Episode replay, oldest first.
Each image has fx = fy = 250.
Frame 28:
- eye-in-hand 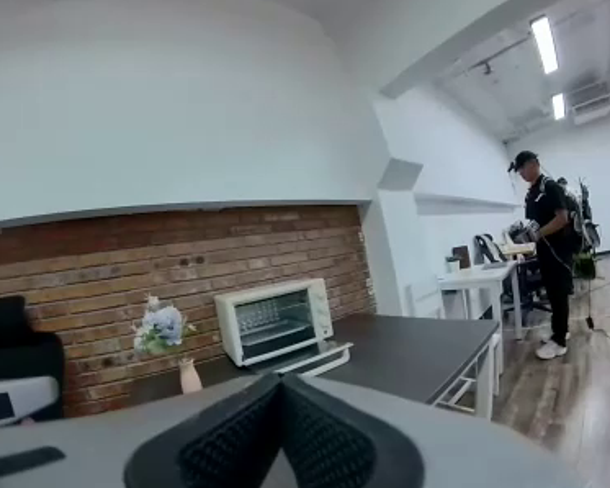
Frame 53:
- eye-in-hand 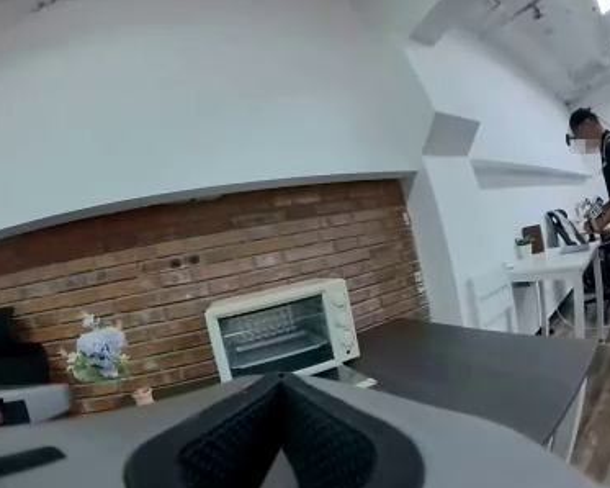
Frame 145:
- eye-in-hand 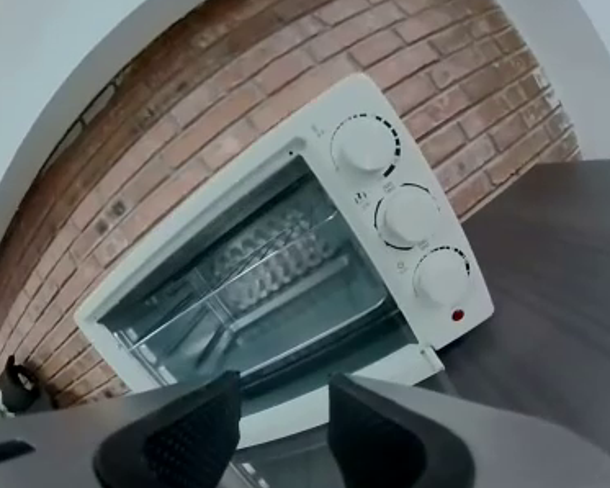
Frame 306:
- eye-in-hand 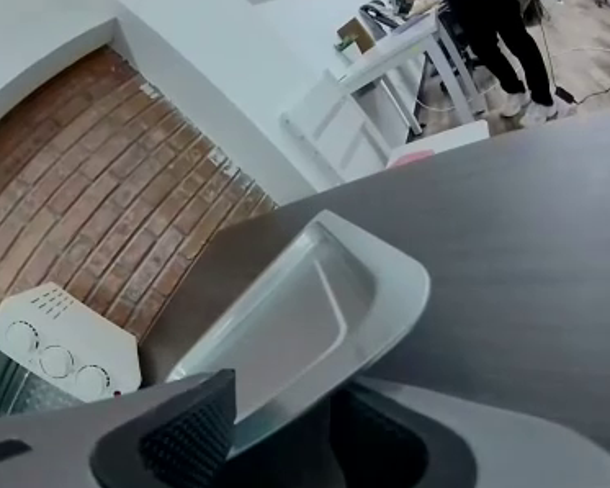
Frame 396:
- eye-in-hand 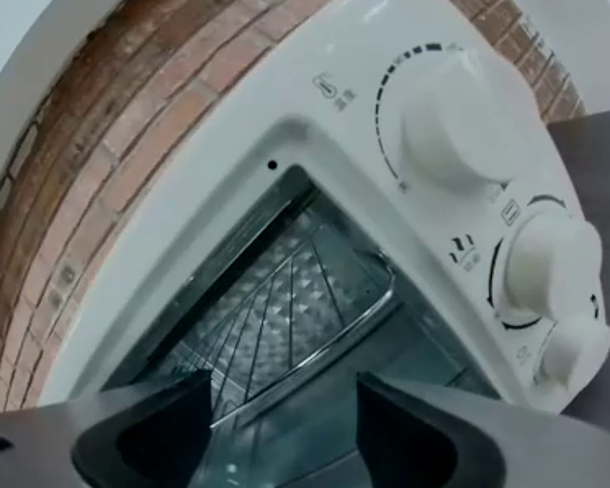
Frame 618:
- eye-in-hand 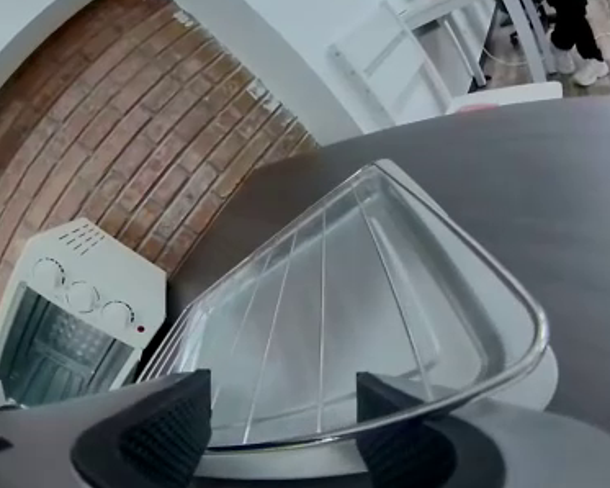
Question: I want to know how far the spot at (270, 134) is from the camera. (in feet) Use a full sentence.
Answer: From the viewpoint of this photo, the spot at (270, 134) is 2.4 ft away.

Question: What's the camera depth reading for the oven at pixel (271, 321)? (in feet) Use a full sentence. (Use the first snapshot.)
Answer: The oven at pixel (271, 321) sits 3.8 ft from the camera.

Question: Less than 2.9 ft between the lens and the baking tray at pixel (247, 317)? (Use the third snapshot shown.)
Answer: yes

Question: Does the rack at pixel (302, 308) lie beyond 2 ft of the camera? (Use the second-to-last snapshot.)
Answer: no

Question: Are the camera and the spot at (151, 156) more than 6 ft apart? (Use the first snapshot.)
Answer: no

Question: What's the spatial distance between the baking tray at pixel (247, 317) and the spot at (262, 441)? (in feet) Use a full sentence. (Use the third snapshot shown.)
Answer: The distance separating the baking tray at pixel (247, 317) and the spot at (262, 441) is roughly 0.9 ft.

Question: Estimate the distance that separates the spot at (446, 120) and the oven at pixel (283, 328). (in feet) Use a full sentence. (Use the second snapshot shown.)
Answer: Measured in 3D, the distance from the spot at (446, 120) to the oven at pixel (283, 328) is 3.9 ft.

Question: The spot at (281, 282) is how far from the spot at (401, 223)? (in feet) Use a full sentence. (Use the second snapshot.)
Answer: Taking depth into account, the spot at (401, 223) and the spot at (281, 282) are 2.3 ft apart.

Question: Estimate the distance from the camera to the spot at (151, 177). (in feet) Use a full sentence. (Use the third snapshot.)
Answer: The camera depth at the spot at (151, 177) is 1.5 ft.

